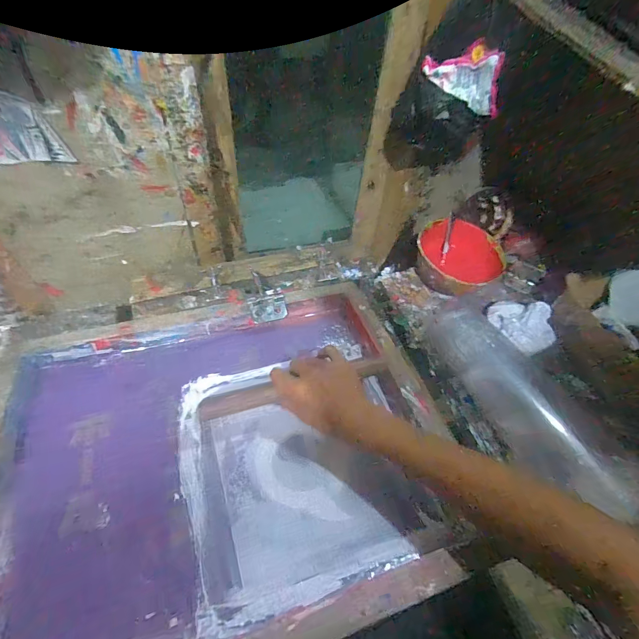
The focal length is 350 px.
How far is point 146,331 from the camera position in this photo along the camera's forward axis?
56.4 cm

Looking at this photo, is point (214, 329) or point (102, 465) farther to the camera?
point (214, 329)

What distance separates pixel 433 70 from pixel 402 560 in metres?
0.661

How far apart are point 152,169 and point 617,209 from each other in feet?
2.361

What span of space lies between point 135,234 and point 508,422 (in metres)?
0.687

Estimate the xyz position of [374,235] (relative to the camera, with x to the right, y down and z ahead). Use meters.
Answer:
(0.136, -0.209, 0.878)

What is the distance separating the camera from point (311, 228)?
3.031ft

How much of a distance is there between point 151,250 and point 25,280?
0.703 ft

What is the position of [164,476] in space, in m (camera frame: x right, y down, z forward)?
(-0.194, 0.197, 0.444)

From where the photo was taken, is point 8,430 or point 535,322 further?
point 535,322

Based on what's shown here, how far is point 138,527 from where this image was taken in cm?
40.6

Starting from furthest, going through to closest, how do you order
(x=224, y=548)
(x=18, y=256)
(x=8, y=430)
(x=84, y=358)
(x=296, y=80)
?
1. (x=296, y=80)
2. (x=18, y=256)
3. (x=84, y=358)
4. (x=8, y=430)
5. (x=224, y=548)

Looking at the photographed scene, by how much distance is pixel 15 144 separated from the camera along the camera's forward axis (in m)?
0.473

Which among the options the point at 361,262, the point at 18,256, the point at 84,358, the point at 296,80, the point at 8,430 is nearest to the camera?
the point at 8,430

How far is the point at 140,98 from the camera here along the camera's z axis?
0.486 metres

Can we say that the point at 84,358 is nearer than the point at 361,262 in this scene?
Yes

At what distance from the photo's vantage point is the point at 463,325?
0.574 meters

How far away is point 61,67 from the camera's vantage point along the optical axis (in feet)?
1.432

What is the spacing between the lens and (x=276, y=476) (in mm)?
450

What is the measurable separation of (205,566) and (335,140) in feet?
2.604

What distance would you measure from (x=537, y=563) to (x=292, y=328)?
0.431m

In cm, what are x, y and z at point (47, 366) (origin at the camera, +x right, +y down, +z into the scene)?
(-38.9, 6.7, 50.8)

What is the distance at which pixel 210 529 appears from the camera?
40.4cm
